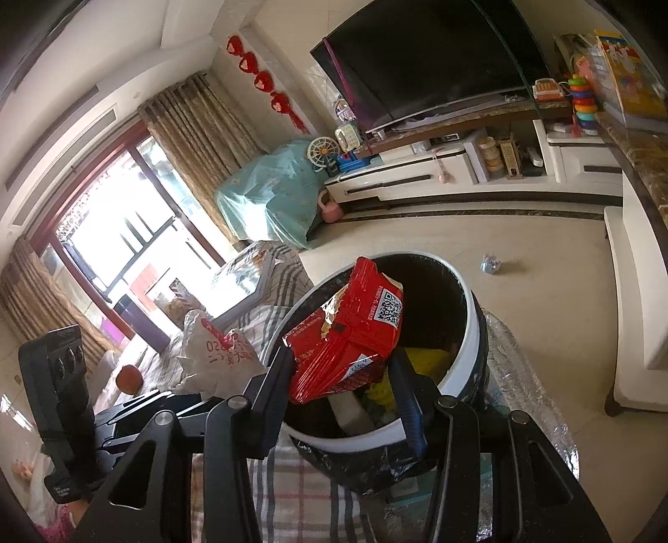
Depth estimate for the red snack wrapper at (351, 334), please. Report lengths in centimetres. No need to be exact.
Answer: 11 centimetres
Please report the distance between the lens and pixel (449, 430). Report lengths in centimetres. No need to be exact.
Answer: 6 centimetres
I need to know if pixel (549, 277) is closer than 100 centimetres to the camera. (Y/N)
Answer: Y
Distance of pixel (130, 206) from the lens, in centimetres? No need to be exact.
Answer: 266 centimetres
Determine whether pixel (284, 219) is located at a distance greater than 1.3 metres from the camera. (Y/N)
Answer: Y
